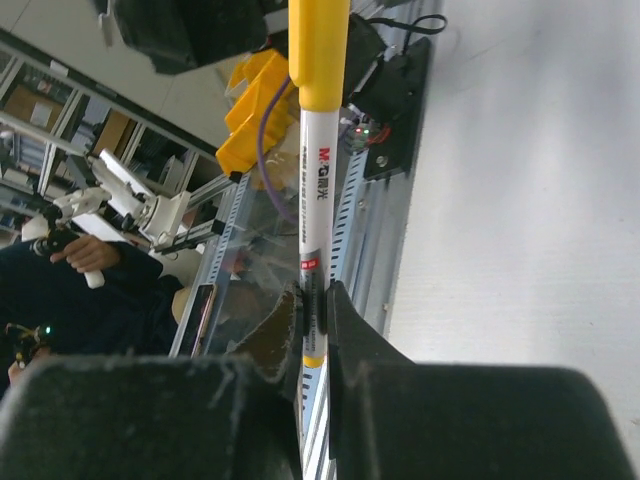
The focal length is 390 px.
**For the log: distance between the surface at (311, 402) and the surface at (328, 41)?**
Looks like 15.1 in.

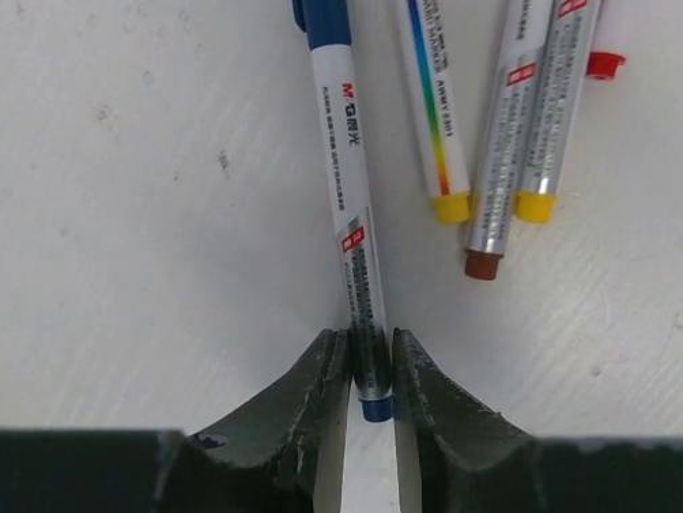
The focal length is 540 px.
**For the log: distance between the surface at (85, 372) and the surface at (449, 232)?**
Looks like 4.5 in.

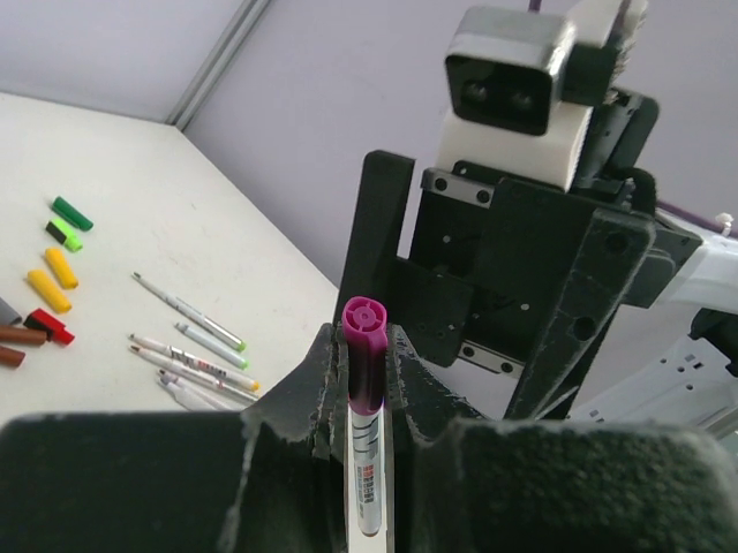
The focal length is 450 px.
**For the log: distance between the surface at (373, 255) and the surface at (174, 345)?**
Looks like 12.2 in.

